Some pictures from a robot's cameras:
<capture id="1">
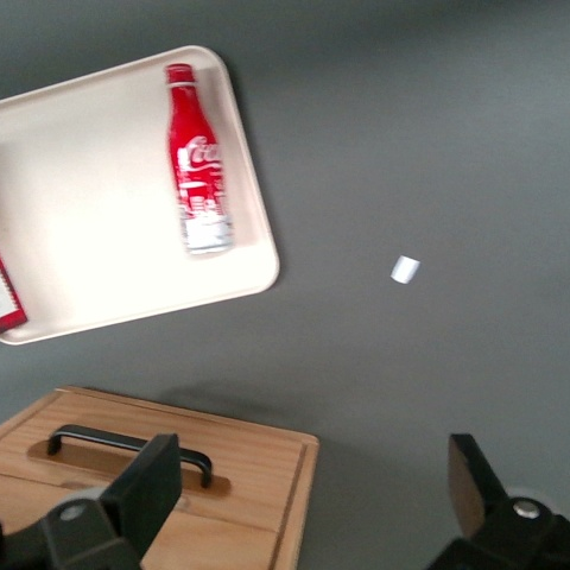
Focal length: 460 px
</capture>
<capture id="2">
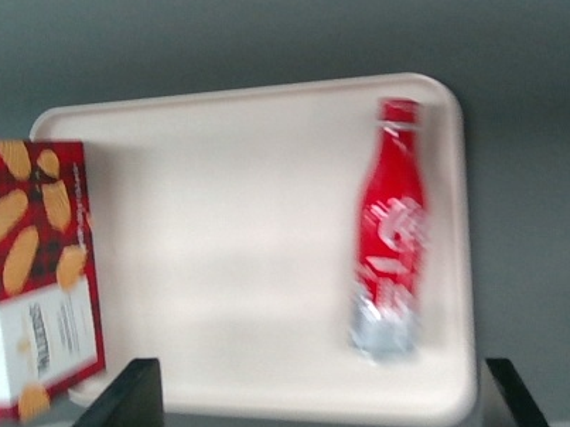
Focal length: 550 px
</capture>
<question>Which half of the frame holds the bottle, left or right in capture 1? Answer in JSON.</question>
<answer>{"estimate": "left"}</answer>
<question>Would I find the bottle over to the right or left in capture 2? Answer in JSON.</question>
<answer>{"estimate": "right"}</answer>
